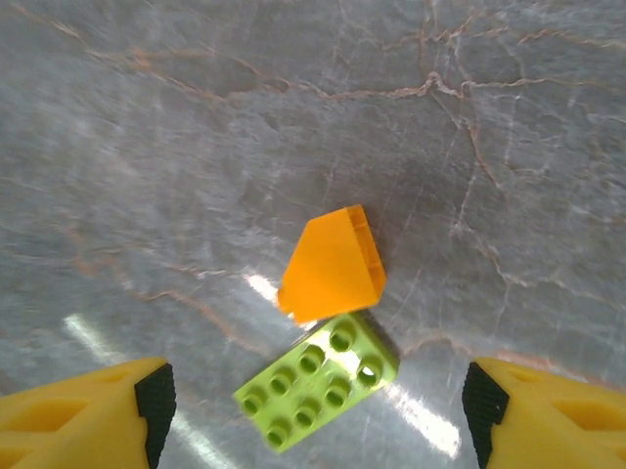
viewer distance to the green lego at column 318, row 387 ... 14.9 centimetres
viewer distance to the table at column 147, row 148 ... 16.9 centimetres
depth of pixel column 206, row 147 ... 16.2 centimetres
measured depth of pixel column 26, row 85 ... 18.3 centimetres
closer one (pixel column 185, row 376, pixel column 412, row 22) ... Pixel column 412, row 22
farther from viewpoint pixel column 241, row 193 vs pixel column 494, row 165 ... Pixel column 241, row 193
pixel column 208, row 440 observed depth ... 17.8 centimetres
